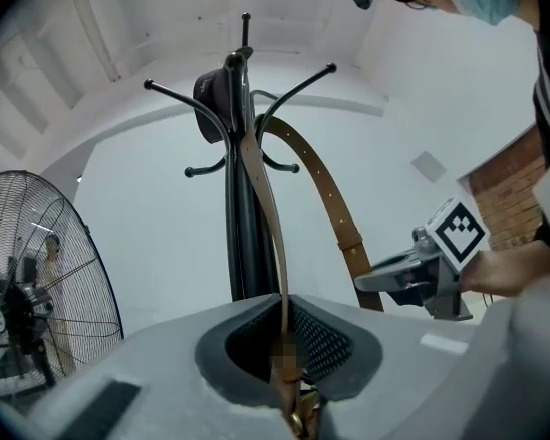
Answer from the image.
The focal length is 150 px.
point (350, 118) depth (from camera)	34.8 in
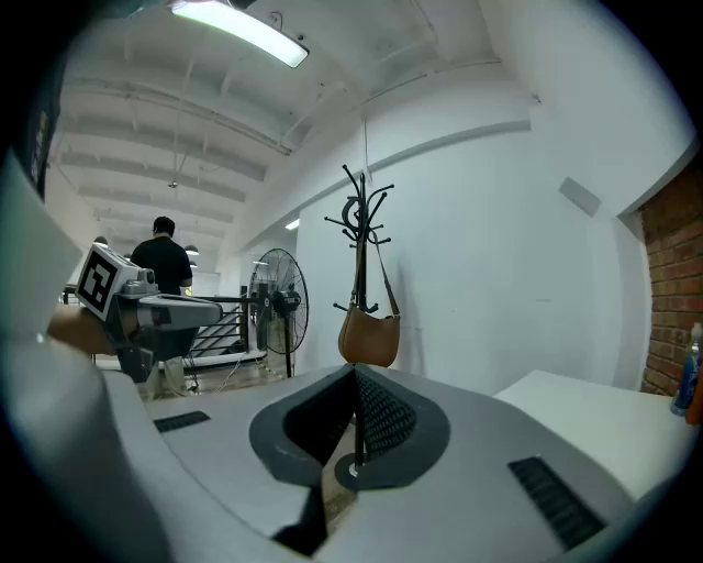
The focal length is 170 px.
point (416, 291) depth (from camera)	37.7 in
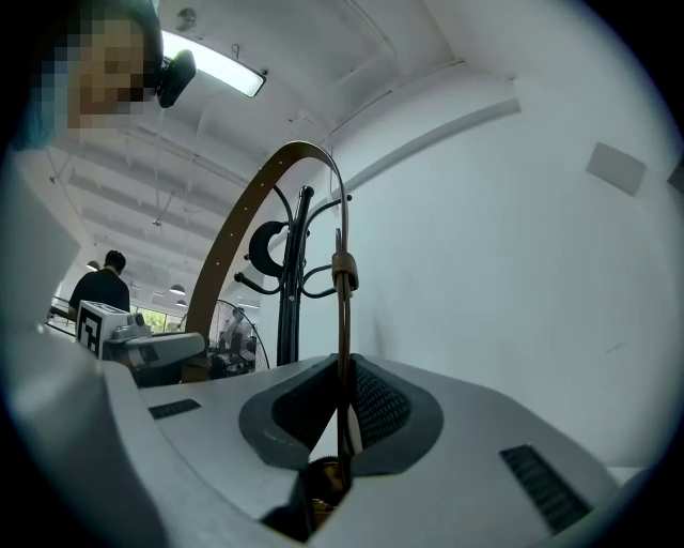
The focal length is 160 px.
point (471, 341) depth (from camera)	15.0 in
